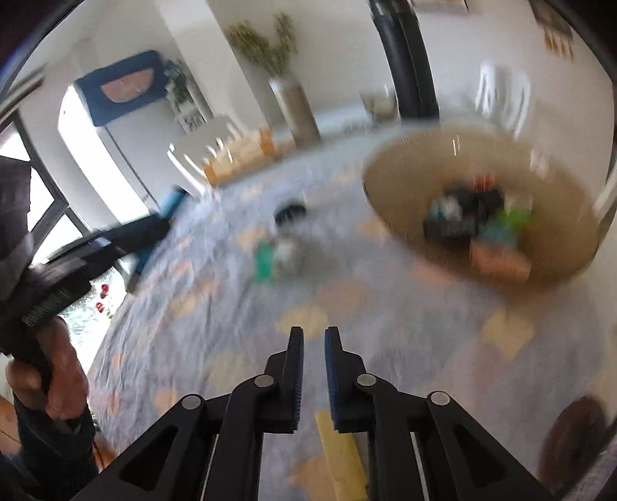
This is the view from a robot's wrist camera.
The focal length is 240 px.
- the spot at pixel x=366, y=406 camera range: 6.6 cm
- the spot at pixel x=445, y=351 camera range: 15.6 cm
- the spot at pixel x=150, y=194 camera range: 90.0 cm
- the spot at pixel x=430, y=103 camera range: 42.5 cm
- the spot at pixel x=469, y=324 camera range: 16.1 cm
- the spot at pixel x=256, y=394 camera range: 6.7 cm
